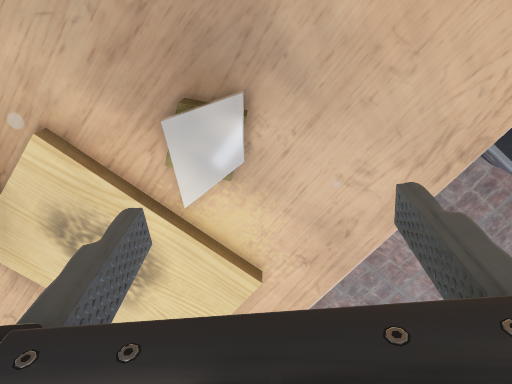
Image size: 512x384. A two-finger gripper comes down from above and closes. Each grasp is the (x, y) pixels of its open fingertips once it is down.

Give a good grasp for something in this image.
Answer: [[164, 153], [260, 137]]

